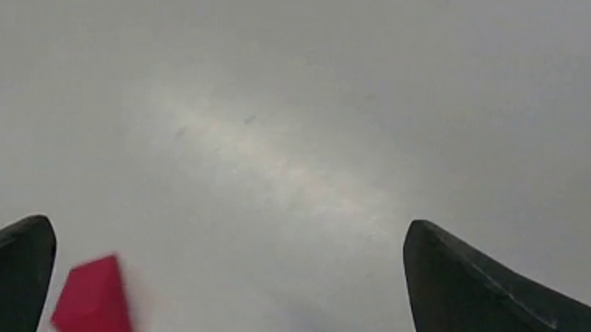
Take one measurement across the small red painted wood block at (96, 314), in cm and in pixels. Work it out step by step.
Real span ≈ 3.7 cm
Endpoints: (54, 324), (127, 308)
Span in pixels = √((127 − 54)² + (324 − 308)²) = 75 px
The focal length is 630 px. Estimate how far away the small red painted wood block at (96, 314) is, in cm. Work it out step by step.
Depth = focal length × real span ÷ span in pixels = 630 × 3.7 ÷ 75 = 31.1 cm
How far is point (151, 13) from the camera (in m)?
0.363
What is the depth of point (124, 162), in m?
0.350
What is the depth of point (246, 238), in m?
0.321
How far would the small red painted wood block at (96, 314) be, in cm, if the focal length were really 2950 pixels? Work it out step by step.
Depth = focal length × real span ÷ span in pixels = 2950 × 3.7 ÷ 75 = 145.5 cm
